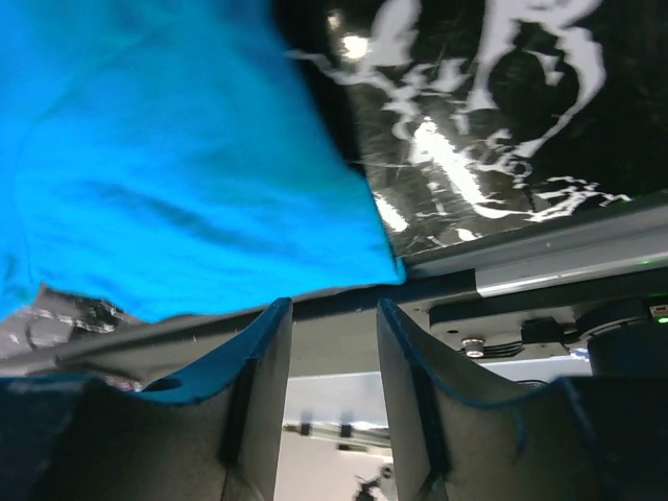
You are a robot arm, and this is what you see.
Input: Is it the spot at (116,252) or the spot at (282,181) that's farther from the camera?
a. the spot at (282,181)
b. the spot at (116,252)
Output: b.
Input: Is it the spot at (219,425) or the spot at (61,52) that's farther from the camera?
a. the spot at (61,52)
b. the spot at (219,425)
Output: a.
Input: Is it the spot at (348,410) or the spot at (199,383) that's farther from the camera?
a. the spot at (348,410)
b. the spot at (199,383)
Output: a.
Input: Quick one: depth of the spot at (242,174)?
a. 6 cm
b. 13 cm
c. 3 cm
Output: b.
